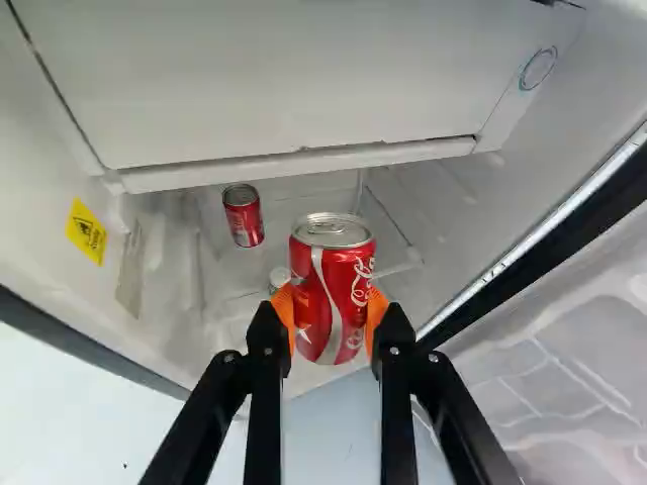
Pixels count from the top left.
Query: depth of the spot at (562, 177)
In m, please. Roughly is fine.
Result: 0.24
Query: what depth is the spot at (564, 97) at
In m, please. Roughly is fine.
Result: 0.22
Query: Of the spot at (253, 135) and the spot at (558, 227), which has the smaller depth?
Result: spot at (253, 135)
Query: Estimate the distance between the camera and the spot at (175, 460). In m, please. Roughly is fine.
Result: 0.08
